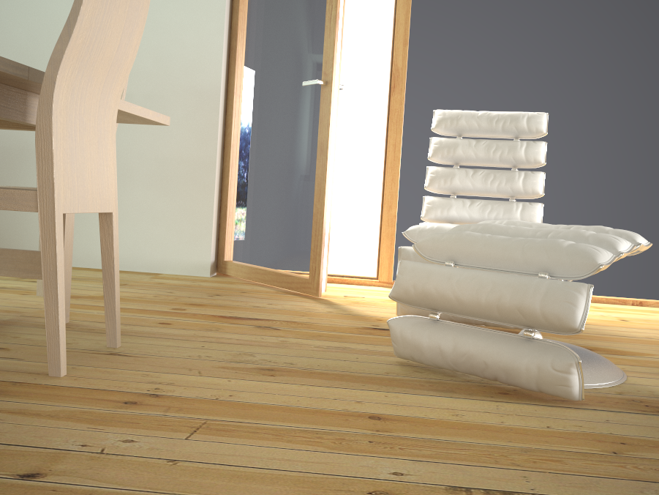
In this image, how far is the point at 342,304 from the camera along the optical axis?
295 cm

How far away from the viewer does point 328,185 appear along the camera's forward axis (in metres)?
2.99

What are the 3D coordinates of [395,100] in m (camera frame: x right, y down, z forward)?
(0.37, -0.82, 3.59)

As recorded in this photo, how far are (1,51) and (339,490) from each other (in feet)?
11.6

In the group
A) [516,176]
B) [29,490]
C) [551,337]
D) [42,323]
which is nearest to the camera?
[29,490]

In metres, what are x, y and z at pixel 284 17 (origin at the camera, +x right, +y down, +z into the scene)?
(-0.23, -1.17, 3.27)

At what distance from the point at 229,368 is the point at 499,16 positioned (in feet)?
8.81

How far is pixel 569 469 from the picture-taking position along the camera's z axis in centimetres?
118

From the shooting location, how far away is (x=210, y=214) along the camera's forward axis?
3603mm

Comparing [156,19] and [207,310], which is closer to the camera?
[207,310]

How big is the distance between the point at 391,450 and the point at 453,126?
2284 millimetres

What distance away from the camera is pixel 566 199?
3553 millimetres

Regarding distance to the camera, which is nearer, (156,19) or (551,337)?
(551,337)

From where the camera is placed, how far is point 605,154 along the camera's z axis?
352 centimetres

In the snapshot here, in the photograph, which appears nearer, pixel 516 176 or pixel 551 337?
pixel 551 337

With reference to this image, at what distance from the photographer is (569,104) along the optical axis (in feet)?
11.5

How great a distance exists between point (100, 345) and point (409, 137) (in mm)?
2235

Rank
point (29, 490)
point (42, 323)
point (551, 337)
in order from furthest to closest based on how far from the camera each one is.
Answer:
point (551, 337)
point (42, 323)
point (29, 490)

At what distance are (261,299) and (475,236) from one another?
1.34 meters

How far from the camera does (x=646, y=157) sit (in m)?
3.50

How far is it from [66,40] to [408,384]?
1182mm

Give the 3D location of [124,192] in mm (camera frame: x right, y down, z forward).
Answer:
(-1144, -310, 3644)

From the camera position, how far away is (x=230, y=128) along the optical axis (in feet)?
11.9
